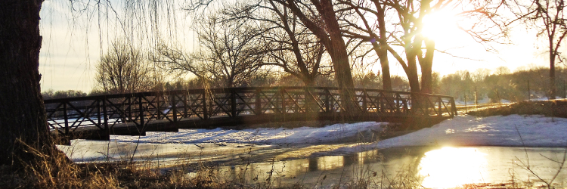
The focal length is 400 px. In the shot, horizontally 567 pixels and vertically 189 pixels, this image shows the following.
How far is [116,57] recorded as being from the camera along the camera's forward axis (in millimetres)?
5312

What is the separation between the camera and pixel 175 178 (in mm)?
5637

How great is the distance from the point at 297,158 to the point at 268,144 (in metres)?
8.12

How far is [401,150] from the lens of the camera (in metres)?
13.7

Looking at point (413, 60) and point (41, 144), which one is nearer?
point (41, 144)

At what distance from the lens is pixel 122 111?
37.6 ft

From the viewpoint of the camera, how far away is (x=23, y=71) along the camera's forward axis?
15.4 ft

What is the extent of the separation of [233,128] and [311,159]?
17.4 meters

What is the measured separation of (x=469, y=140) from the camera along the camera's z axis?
1541 centimetres

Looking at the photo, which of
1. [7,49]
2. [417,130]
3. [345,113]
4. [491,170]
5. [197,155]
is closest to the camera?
[7,49]

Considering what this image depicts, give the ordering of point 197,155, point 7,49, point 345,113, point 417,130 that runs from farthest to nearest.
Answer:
1. point 417,130
2. point 197,155
3. point 345,113
4. point 7,49

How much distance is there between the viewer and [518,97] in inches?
1069

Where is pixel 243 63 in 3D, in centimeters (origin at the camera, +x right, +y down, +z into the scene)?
(-147, -111, 1463)

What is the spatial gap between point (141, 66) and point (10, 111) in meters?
1.54

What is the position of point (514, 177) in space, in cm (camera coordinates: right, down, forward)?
(392, 141, 683)

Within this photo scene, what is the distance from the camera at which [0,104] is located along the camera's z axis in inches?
179

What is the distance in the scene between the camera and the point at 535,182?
6820 millimetres

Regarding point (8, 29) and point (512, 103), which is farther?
point (512, 103)

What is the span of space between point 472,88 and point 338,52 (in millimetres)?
74704

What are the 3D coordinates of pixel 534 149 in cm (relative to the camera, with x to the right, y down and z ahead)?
(788, 172, 1261)

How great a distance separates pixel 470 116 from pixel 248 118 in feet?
38.8

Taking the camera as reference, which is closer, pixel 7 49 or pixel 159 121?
pixel 7 49

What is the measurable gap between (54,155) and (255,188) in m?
2.80
